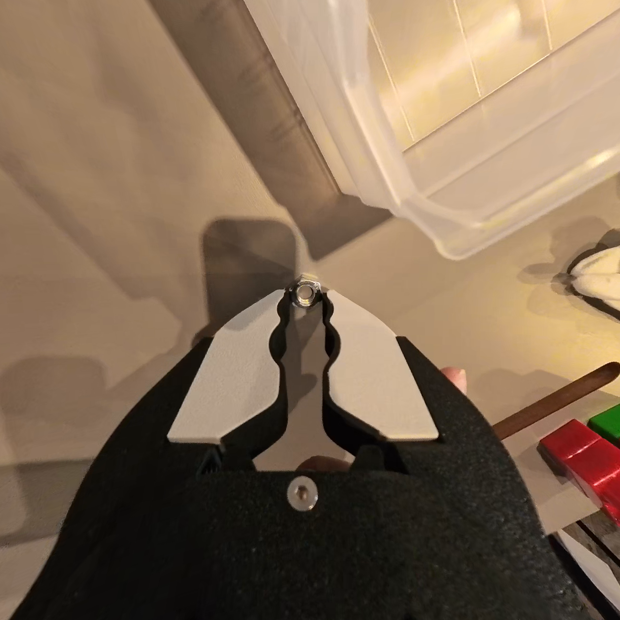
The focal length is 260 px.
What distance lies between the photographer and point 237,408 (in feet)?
0.229

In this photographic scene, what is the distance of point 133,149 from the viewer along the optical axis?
4.58 inches

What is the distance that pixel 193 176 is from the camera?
4.82 inches

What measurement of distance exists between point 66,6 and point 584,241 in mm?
270

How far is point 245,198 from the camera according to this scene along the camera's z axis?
5.03 inches

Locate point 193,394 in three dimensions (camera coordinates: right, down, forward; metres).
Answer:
(-0.033, 0.024, 0.073)

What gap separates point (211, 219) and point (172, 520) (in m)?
0.120

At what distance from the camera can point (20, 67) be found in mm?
103

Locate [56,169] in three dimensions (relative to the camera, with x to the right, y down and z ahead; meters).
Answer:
(-0.113, -0.063, 0.116)

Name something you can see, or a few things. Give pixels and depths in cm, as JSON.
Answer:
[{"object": "beige table", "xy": [100, 168], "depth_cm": 11.7}, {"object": "bin", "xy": [470, 140], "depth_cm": 11.4}, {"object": "small steel nut", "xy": [304, 298], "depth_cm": 14.4}]

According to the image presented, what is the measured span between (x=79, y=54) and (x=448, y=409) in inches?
7.28

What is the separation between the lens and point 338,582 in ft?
0.131

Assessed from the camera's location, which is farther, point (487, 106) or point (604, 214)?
point (604, 214)

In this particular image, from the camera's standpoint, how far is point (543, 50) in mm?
118

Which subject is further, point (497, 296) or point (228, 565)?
point (497, 296)

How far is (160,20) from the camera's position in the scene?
0.102 metres

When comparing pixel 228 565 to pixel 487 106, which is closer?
pixel 228 565

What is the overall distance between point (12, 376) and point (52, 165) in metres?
0.119
